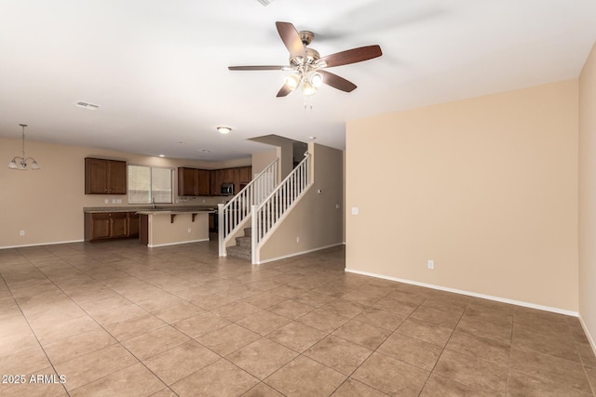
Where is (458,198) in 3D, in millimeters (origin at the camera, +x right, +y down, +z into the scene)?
(2207, 0, 3740)

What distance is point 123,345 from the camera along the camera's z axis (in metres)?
2.38

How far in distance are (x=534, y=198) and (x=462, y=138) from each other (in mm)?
1107

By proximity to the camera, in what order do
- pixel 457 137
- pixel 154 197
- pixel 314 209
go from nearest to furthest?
1. pixel 457 137
2. pixel 314 209
3. pixel 154 197

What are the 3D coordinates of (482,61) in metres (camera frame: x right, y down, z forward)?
(1.83, -1.36, 2.70)

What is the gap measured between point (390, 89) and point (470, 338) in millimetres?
2851

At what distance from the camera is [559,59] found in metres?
2.63

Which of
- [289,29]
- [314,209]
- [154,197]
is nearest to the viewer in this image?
[289,29]

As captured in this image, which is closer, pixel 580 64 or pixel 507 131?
pixel 580 64

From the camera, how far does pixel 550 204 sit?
10.4ft

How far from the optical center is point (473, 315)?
303 cm

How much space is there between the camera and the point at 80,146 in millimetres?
7562

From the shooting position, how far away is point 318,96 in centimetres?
369

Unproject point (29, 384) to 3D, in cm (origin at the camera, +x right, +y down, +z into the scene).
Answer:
(-185, 128, 188)

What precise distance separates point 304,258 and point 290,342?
131 inches

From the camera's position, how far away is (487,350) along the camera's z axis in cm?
233

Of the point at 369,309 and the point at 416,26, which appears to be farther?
the point at 369,309

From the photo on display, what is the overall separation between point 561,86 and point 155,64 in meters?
4.49

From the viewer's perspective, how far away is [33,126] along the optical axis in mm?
5422

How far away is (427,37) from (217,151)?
6.83 metres

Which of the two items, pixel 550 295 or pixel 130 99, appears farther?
pixel 130 99

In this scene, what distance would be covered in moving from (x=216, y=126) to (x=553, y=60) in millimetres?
4878

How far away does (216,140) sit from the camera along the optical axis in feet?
21.9
